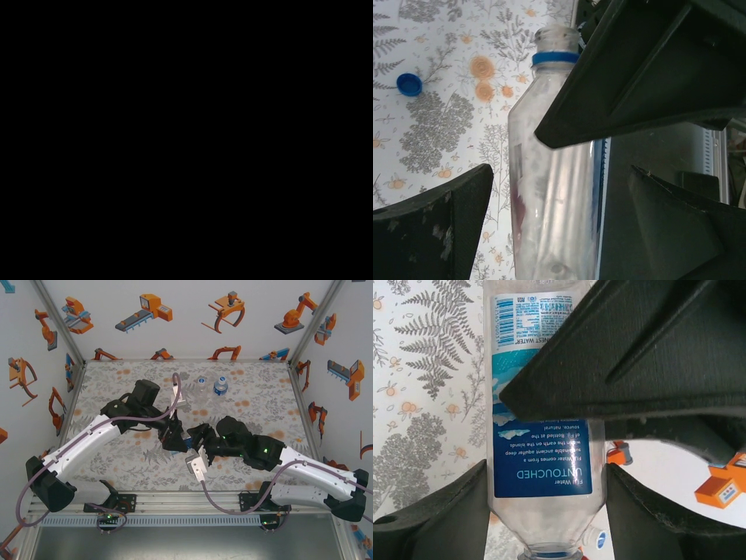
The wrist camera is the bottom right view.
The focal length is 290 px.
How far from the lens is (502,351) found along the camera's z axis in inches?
4.93

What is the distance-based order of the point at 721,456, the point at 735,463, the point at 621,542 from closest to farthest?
the point at 621,542 → the point at 721,456 → the point at 735,463

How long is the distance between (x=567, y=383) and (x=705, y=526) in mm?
55

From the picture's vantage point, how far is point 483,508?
117 millimetres

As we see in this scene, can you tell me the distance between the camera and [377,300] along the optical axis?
0.294 meters

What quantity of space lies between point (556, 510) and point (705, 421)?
125mm

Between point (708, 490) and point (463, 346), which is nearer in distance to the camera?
point (463, 346)

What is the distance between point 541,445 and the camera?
116 mm

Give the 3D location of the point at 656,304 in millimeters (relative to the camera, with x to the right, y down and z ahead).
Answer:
(29, -35, 89)

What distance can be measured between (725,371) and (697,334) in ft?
0.045

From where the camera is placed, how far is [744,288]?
84mm

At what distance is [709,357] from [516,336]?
75 mm

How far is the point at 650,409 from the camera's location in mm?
89

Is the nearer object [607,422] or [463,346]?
[607,422]

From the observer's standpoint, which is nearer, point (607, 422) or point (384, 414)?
point (607, 422)

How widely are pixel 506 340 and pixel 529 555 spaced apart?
0.306ft

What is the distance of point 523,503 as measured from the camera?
0.115 m

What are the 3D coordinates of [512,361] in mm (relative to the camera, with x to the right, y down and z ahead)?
(-20, -24, 123)

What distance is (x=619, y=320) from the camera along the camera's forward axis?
0.298 feet

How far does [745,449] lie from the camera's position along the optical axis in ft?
0.559

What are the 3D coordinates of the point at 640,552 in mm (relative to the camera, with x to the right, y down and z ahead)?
(24, 40, 86)

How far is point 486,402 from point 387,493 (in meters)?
0.274

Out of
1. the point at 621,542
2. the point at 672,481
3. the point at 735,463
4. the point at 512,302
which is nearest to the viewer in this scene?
the point at 621,542
